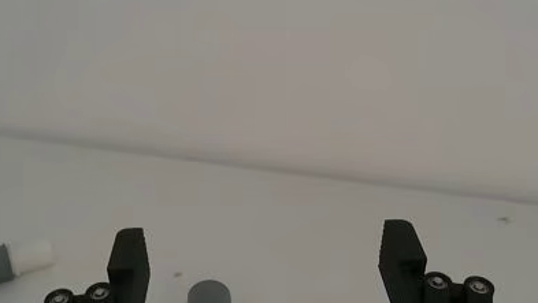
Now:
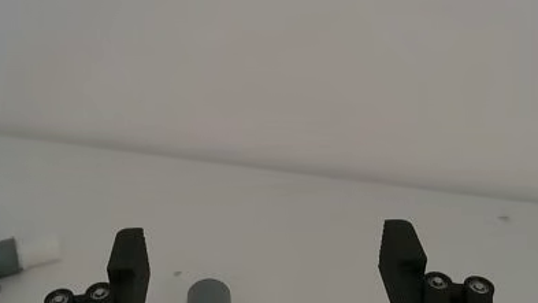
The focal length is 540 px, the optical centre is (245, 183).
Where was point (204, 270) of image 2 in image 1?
[204, 272]
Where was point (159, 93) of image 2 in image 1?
[159, 94]
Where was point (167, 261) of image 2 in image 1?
[167, 262]
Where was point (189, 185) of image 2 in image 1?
[189, 186]
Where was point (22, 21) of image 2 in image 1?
[22, 22]
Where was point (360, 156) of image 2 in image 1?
[361, 158]
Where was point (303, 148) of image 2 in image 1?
[303, 149]
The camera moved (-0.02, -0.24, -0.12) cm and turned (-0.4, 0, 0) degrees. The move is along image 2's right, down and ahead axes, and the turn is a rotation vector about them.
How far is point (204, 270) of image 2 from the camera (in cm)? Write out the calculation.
Same point in image 1: (204, 272)
Lens distortion: small
With the camera's turn undone = (204, 272) rotated by (0.4, 0, 0) degrees = (204, 268)
Disparity in y = 268 - 270 = -2 px, too small to triangulate
Depth ≈ 37.6 cm
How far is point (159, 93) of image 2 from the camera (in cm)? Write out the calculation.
Same point in image 1: (159, 94)
Lens distortion: small
With the camera's turn undone = (159, 94) rotated by (0.4, 0, 0) degrees = (159, 90)
Disparity in y = 90 - 93 = -3 px, too small to triangulate
Depth ≈ 47.7 cm
